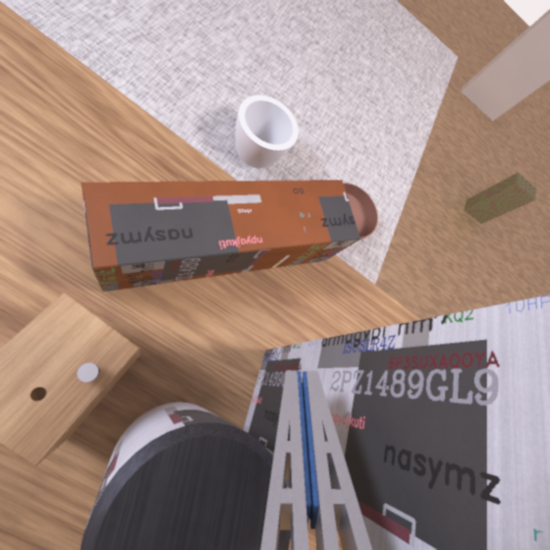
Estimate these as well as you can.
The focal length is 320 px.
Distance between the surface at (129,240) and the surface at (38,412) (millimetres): 93 mm
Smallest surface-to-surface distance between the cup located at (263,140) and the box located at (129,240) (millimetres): 38 mm
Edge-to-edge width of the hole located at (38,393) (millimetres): 6 mm
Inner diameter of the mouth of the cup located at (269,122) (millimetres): 44 mm
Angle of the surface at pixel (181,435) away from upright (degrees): 46 degrees
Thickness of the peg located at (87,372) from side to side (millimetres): 8 mm
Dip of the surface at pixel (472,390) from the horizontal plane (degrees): 90 degrees
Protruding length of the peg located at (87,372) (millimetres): 7 mm
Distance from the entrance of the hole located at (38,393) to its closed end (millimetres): 9 mm
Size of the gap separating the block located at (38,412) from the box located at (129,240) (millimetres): 18 mm
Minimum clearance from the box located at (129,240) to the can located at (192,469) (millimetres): 83 mm
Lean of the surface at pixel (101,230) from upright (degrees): 90 degrees
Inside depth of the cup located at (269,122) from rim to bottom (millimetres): 37 mm
